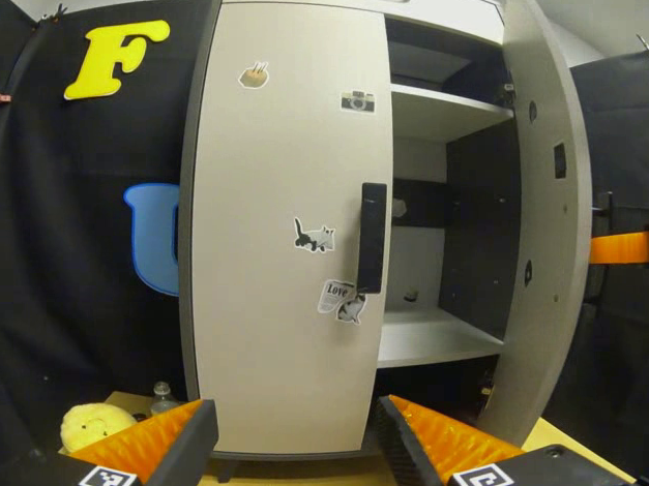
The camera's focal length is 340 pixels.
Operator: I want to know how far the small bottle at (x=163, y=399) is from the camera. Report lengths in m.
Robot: About 0.527 metres
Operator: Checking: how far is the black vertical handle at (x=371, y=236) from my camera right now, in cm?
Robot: About 38.6 centimetres
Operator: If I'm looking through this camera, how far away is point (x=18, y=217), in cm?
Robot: About 60.1 centimetres
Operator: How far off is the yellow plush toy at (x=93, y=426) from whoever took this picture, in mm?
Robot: About 425 millimetres
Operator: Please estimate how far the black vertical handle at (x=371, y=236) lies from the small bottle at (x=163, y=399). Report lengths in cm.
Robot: About 53.3 centimetres
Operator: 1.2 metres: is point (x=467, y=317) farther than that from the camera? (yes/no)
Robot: No
